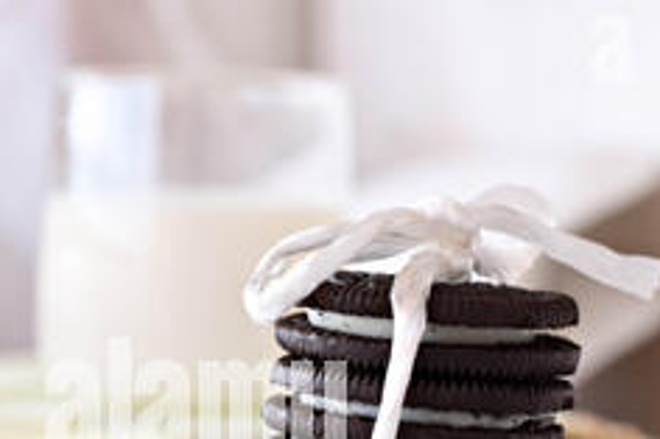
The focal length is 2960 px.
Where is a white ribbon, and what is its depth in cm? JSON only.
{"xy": [429, 261], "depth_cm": 43.3}
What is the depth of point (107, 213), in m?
0.802
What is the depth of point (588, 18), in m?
0.958
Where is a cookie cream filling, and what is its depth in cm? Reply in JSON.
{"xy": [420, 415], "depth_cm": 43.3}
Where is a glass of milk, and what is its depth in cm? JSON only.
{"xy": [180, 205], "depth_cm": 78.6}
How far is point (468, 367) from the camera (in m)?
0.430
